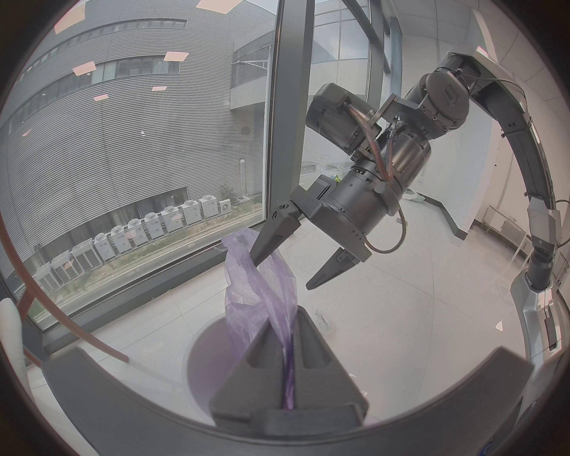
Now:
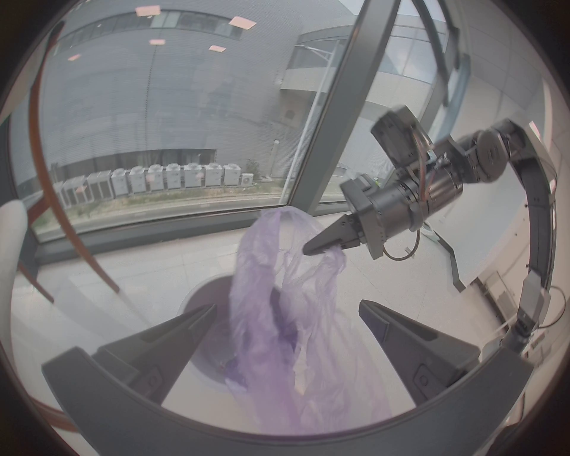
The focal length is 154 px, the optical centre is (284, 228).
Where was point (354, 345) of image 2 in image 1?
[383, 333]
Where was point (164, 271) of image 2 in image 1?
[171, 321]
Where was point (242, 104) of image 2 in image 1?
[196, 136]
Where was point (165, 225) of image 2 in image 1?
[159, 275]
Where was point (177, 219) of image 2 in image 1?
[169, 266]
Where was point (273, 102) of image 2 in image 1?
[226, 124]
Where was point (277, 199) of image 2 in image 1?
[260, 215]
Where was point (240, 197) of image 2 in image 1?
[224, 225]
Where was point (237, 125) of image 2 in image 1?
[198, 157]
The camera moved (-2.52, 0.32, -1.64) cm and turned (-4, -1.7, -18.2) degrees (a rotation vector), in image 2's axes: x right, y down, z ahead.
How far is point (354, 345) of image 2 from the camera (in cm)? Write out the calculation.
Match in image 1: (383, 333)
Lens distortion: too large to triangulate
Depth by eye ~ 46.3 cm
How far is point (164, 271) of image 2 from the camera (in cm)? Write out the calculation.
Match in image 1: (171, 321)
Lens distortion: too large to triangulate
Depth by eye ~ 45.8 cm
